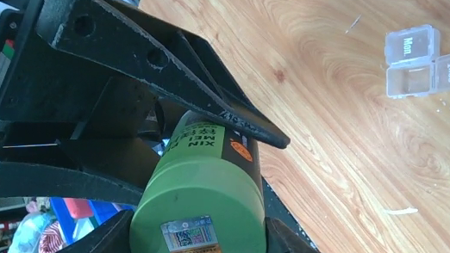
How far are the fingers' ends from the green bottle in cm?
2.2 centimetres
